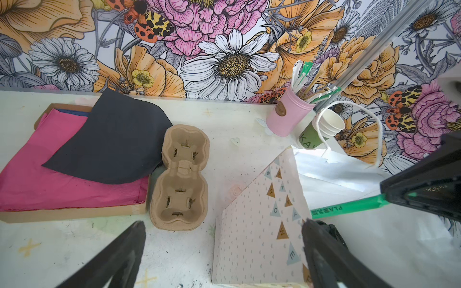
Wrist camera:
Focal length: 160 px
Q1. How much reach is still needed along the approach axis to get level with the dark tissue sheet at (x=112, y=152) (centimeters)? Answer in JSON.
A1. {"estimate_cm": 22.7}

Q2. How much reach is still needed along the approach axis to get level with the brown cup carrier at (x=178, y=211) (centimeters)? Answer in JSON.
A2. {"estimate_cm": 17.3}

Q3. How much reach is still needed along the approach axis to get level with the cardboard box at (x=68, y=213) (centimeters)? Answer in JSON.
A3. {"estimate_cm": 12.7}

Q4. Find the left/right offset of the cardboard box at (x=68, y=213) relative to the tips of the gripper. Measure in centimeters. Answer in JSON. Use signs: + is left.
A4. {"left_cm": 25.3}

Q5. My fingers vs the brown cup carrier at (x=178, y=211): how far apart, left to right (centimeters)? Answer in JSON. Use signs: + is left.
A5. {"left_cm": 9.2}

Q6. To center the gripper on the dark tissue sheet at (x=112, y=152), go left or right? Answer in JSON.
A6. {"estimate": "left"}

